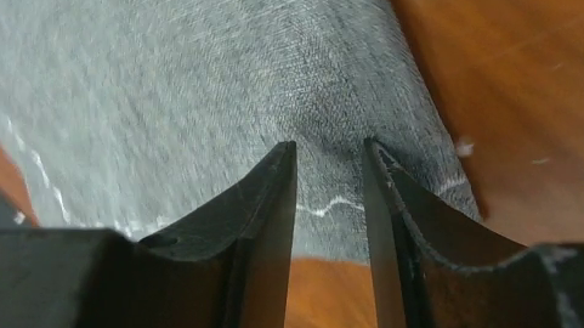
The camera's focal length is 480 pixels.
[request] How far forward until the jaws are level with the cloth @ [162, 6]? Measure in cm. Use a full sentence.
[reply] For the fingertips to be even with the cloth @ [162, 6], the arm must advance 4.4 cm.
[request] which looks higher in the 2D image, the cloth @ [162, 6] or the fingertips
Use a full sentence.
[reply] In the 2D image, the cloth @ [162, 6] appears higher than the fingertips.
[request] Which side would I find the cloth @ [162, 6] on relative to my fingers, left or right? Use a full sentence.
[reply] Aligning the TCP with the cloth @ [162, 6] requires a shift to the left.
